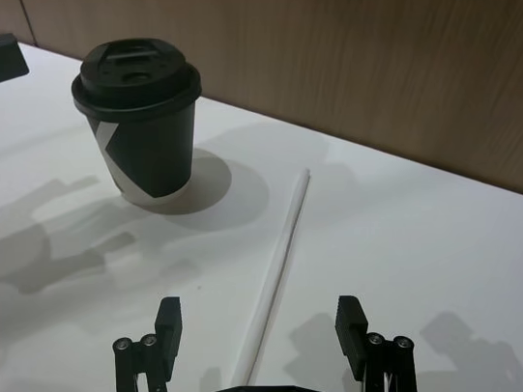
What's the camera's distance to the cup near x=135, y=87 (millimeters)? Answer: 236
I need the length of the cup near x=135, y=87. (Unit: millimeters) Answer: 118
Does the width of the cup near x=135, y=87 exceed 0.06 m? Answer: Yes.
